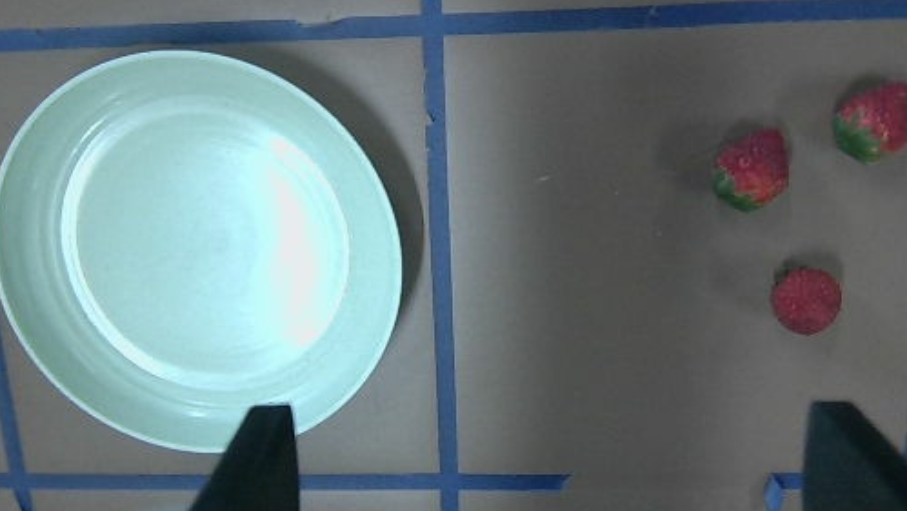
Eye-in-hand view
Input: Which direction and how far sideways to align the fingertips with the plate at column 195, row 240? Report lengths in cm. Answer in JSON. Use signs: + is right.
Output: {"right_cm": -16.0}
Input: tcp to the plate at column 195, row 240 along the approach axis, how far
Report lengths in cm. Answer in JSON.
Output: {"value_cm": 25.4}
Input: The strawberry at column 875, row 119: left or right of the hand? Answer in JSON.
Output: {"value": "right"}
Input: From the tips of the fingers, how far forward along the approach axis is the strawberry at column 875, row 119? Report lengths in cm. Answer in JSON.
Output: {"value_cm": 22.0}
